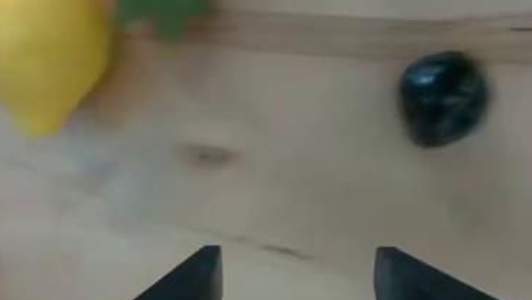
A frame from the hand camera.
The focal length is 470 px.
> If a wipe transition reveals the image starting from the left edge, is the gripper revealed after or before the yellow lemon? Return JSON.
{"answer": "after"}
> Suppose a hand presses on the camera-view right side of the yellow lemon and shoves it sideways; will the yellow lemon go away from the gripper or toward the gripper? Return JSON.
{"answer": "away from the gripper"}
